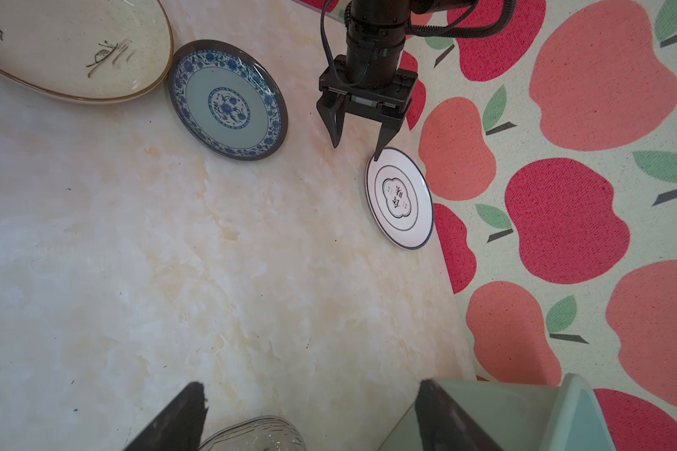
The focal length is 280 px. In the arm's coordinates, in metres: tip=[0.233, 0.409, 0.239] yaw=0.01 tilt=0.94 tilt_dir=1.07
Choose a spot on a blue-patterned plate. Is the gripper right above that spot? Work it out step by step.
Blue-patterned plate: pixel (227, 100)
Going straight down, the gripper lands at: (180, 356)
Error right in the image ~ 0.017 m
Error up in the image ~ 0.286 m
Image right, in the arm's axes = (cos(yaw), sin(yaw)) = (cos(0.01), sin(0.01)) = (1.000, 0.010)
Image up, in the arm's axes = (-sin(yaw), cos(yaw)) = (-0.010, 1.000)
Move = error right * image right + error up * image up = 0.017 * (1.000, 0.010) + 0.286 * (-0.010, 1.000) = (0.014, 0.286) m
New position = tip + move = (0.233, 0.409) + (0.014, 0.286) = (0.247, 0.695) m
Distance to move = sqrt(0.014**2 + 0.286**2) = 0.286 m
Lined up (within 0.02 m)? 0.286 >= 0.02, so no
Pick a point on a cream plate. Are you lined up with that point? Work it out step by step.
Cream plate: pixel (51, 47)
Going straight down, the gripper lands at: (180, 356)
Error right in the image ~ -0.148 m
Error up in the image ~ 0.260 m
Image right, in the arm's axes = (cos(yaw), sin(yaw)) = (cos(0.01), sin(0.01)) = (1.000, 0.010)
Image up, in the arm's axes = (-sin(yaw), cos(yaw)) = (-0.010, 1.000)
Move = error right * image right + error up * image up = -0.148 * (1.000, 0.010) + 0.260 * (-0.010, 1.000) = (-0.151, 0.259) m
New position = tip + move = (0.233, 0.409) + (-0.151, 0.259) = (0.082, 0.668) m
Distance to move = sqrt((-0.151)**2 + 0.259**2) = 0.300 m
Lined up (within 0.02 m)? 0.300 >= 0.02, so no
